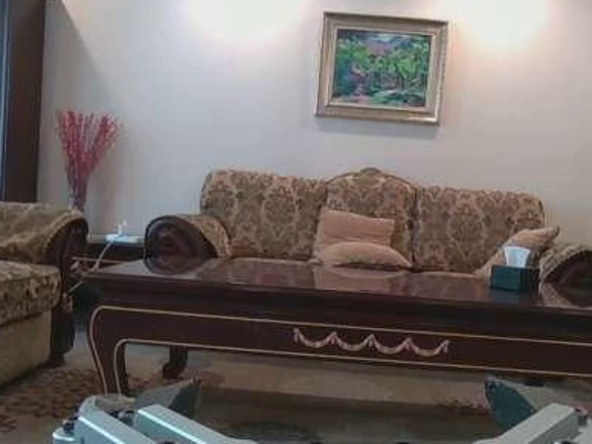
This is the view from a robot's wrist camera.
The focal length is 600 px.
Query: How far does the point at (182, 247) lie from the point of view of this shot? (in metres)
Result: 3.02 metres
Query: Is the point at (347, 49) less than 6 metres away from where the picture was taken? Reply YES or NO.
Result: YES
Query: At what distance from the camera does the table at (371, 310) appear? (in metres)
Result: 1.73 metres
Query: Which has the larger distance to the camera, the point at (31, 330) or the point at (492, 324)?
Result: the point at (31, 330)
